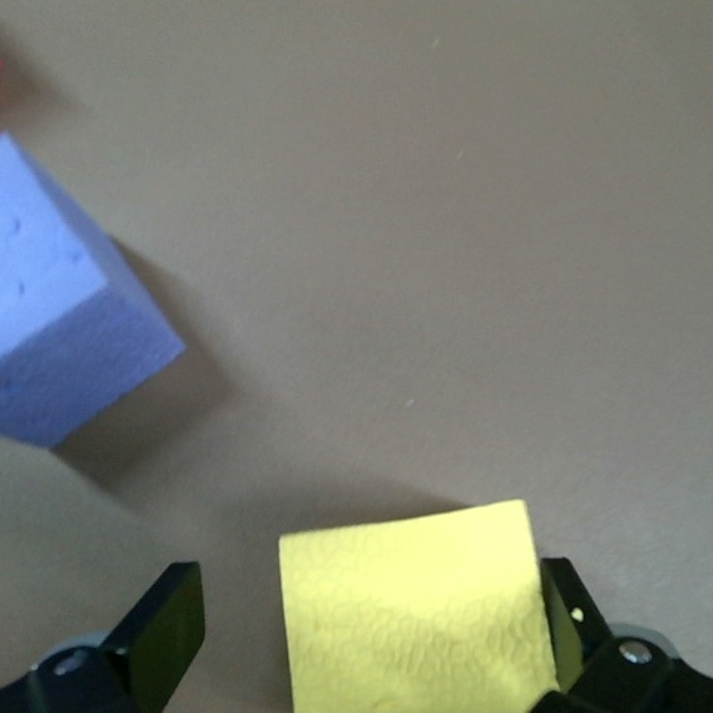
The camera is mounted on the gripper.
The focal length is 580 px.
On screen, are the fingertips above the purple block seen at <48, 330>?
No.
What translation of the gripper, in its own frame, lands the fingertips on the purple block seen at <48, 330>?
Left 0.085 meters, up 0.068 meters and back 0.004 meters.
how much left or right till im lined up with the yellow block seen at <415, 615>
Right 0.011 meters.
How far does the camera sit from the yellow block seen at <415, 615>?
0.128 meters.
